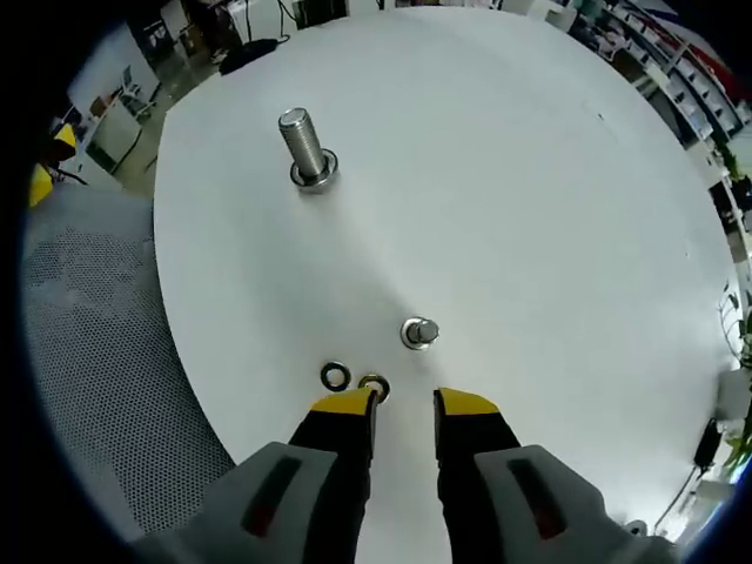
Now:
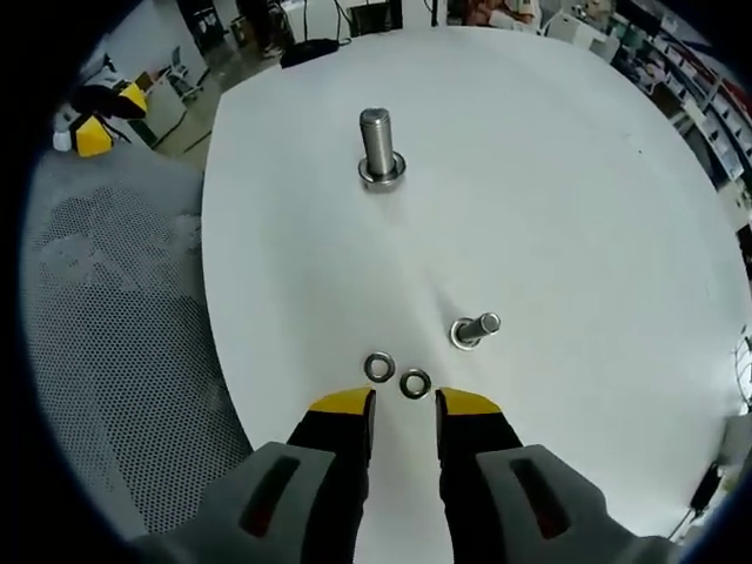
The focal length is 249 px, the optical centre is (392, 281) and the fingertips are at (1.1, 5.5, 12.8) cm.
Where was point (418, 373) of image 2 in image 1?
[376, 378]
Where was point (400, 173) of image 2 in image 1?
[332, 171]
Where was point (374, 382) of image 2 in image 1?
[332, 391]
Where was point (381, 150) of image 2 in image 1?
[308, 152]
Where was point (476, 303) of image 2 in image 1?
[427, 298]
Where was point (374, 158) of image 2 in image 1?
[302, 160]
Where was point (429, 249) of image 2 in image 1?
[371, 248]
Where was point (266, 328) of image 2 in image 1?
[224, 345]
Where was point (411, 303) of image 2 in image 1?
[359, 306]
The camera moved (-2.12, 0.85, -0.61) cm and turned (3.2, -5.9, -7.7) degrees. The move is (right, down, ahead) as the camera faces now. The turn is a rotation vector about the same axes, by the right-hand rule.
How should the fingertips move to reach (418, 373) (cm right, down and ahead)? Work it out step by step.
Match in image 1: (376, 378)
Lens distortion: too large to triangulate
Depth by eye ~ 15.1 cm
Right of the camera ~ 1.7 cm
Down from the camera ~ 5.9 cm
Offset = (right, down, depth) - fingertips = (1.7, 5.9, 15.1) - (1.1, 5.5, 12.8) = (0.6, 0.4, 2.3) cm
If I closed now, would that point be between the fingertips? no
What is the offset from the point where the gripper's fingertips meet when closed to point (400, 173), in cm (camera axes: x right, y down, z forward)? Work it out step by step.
Match in image 1: (332, 171)
Lens distortion: too large to triangulate
Depth by eye ~ 17.6 cm
Right of the camera ~ 0.6 cm
Down from the camera ~ -8.2 cm
Offset = (right, down, depth) - fingertips = (0.6, -8.2, 17.6) - (1.1, 5.5, 12.8) = (-0.5, -13.7, 4.8) cm
If I closed now, would that point be between the fingertips? no
